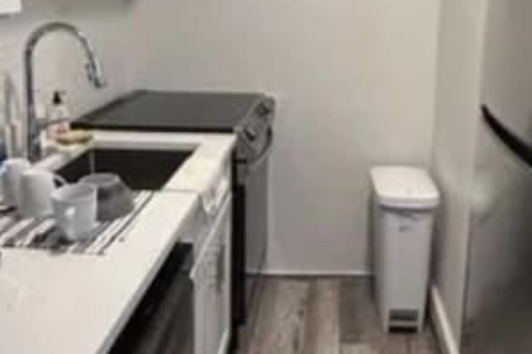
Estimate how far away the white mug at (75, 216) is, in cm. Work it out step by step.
Endpoints: (75, 183), (75, 242)
Actual size ≈ 12.2 cm
Size in the image = 242 - 183 = 59 px
Focal length ≈ 680 px
Depth = focal length · actual size / size in the image = 680 · 12.2 / 59 = 140.6 cm
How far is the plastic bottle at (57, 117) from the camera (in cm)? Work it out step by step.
Endpoints: (59, 89), (56, 139)
Actual size ≈ 16.4 cm
Size in the image = √((59 - 56)² + (139 - 89)²) = 50 px
Depth = focal length · actual size / size in the image = 680 · 16.4 / 50 = 223.0 cm
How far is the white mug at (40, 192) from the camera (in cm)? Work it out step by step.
Endpoints: (39, 166), (39, 219)
Actual size ≈ 11.4 cm
Size in the image = 219 - 166 = 53 px
Depth = focal length · actual size / size in the image = 680 · 11.4 / 53 = 146.3 cm
